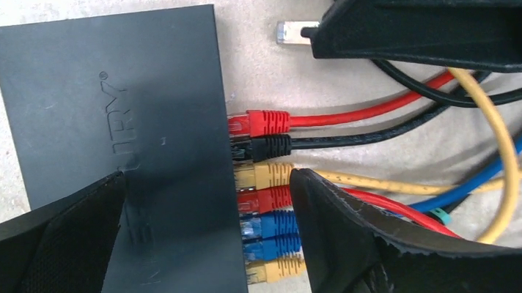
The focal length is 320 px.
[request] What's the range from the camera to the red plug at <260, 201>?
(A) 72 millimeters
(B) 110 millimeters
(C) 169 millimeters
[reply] (C)
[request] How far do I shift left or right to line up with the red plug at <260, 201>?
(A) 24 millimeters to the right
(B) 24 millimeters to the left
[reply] (A)
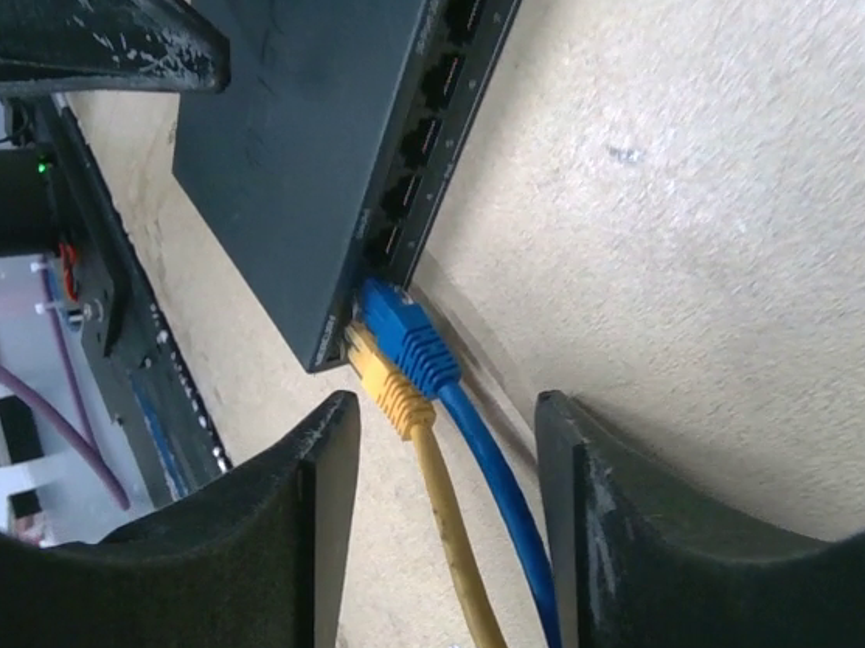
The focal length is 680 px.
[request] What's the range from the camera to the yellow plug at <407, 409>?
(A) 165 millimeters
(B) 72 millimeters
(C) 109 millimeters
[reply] (A)
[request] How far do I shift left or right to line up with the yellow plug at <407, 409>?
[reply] 10 millimeters to the left
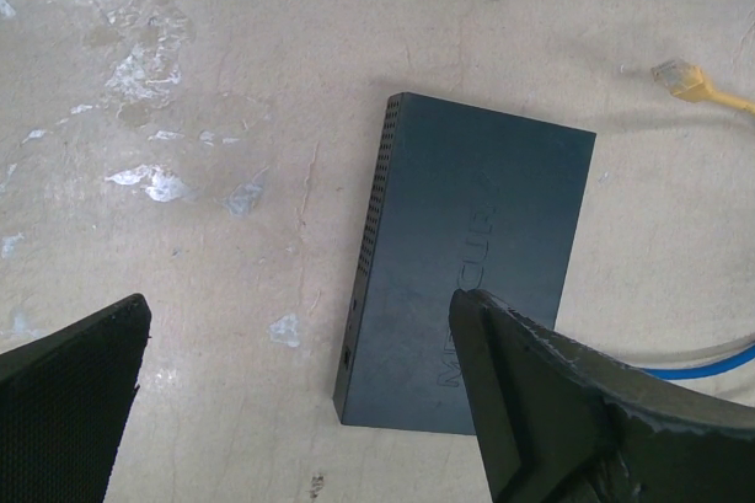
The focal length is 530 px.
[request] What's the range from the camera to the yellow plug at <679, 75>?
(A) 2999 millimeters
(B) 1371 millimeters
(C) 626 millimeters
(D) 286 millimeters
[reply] (D)
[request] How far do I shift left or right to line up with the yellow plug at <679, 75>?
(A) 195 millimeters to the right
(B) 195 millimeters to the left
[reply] (A)
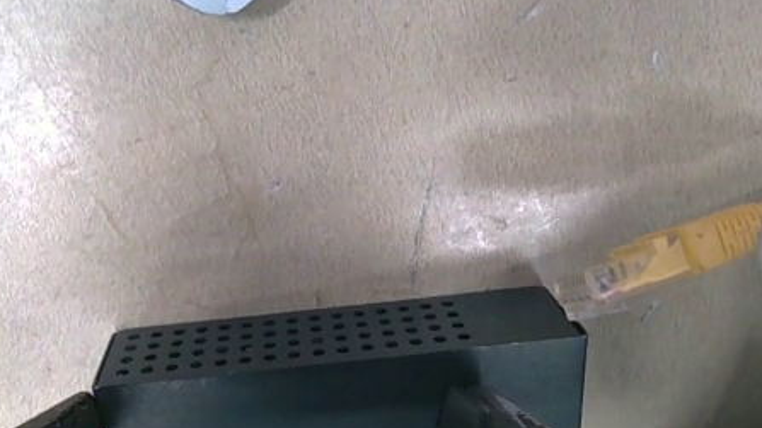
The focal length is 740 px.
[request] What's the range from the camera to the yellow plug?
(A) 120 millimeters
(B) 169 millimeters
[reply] (B)
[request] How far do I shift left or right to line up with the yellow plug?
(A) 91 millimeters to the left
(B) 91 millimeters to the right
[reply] (B)
